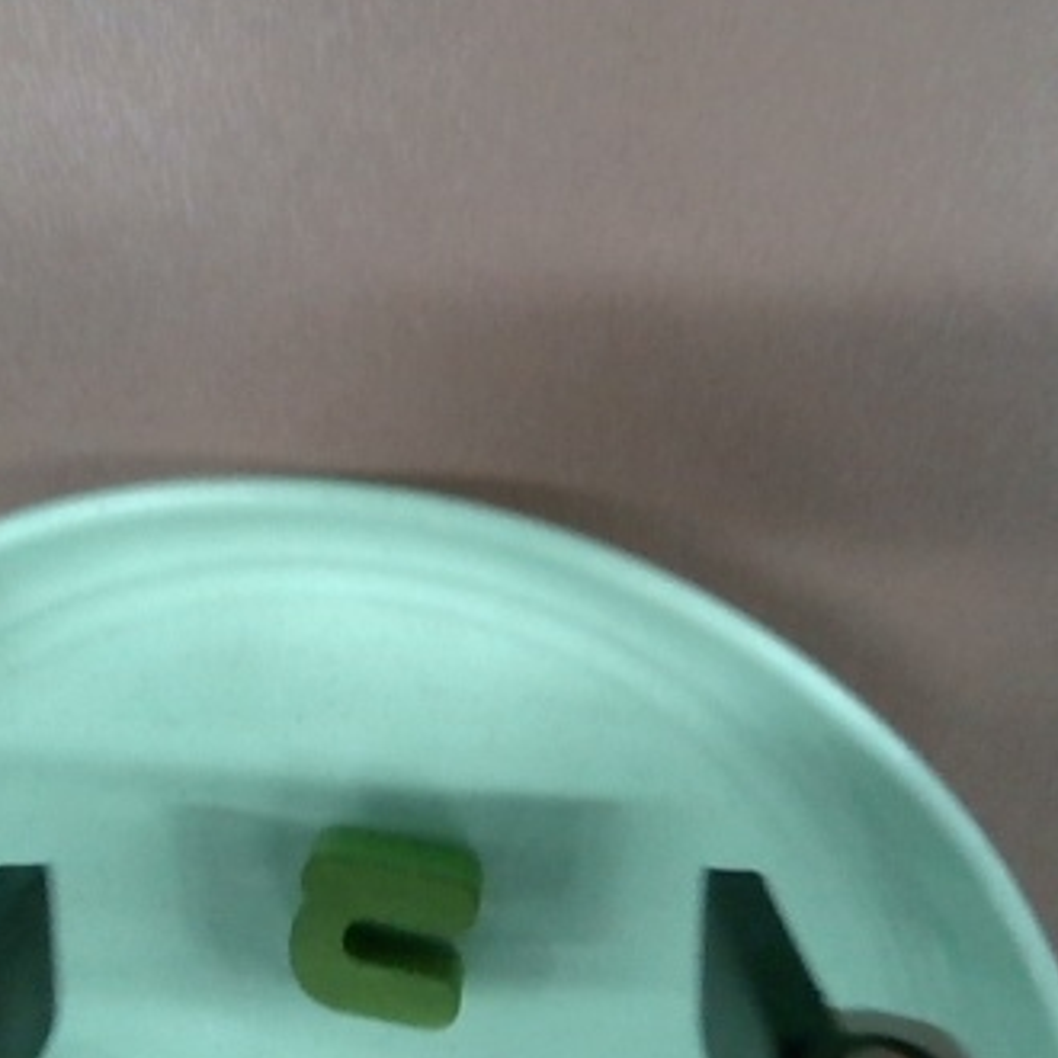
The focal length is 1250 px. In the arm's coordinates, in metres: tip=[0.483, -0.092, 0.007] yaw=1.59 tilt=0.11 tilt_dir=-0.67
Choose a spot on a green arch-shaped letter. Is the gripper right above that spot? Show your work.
Green arch-shaped letter: pixel (386, 921)
Where the gripper would land: (374, 951)
Error right in the picture ≈ 0.001 m
Error up in the picture ≈ 0.004 m
Picture right, in the arm's axes = (cos(yaw), sin(yaw)) = (cos(1.59), sin(1.59)) = (-0.019, 1.000)
Picture up, in the arm's axes = (-sin(yaw), cos(yaw)) = (-1.000, -0.019)
Move = error right * picture right + error up * picture up = 0.001 * (-0.019, 1.000) + 0.004 * (-1.000, -0.019) = (-0.004, 0.001) m
Target = tip + move = (0.483, -0.092) + (-0.004, 0.001) = (0.479, -0.091) m
Distance to move = sqrt((-0.004)^2 + 0.001^2) = 0.004 m
Lined up (within 0.02 m)? 0.004 < 0.02, so yes
